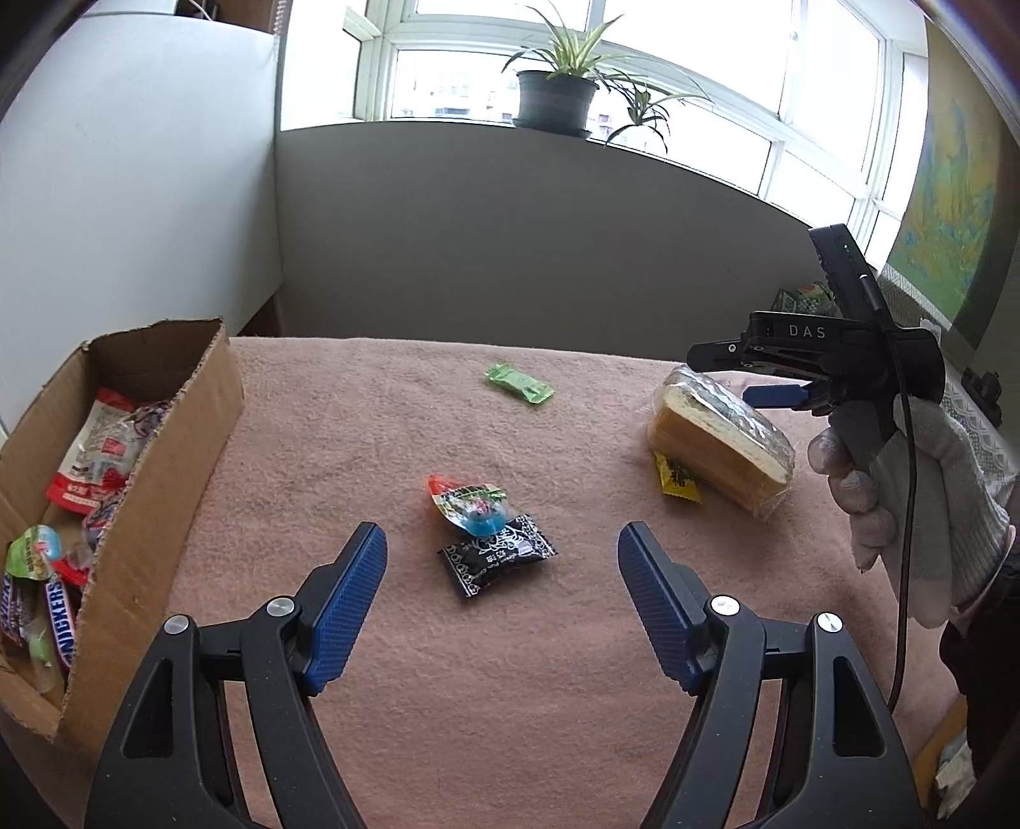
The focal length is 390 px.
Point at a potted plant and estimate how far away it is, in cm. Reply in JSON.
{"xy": [555, 96], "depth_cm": 49.6}
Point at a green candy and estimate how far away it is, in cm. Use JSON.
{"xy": [518, 383], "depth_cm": 28.4}
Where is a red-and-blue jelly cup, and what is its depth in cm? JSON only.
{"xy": [470, 507], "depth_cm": 18.2}
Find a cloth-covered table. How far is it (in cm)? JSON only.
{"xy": [574, 702], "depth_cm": 13.2}
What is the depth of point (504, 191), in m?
0.609
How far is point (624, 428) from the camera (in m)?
0.270
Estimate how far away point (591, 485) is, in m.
0.228
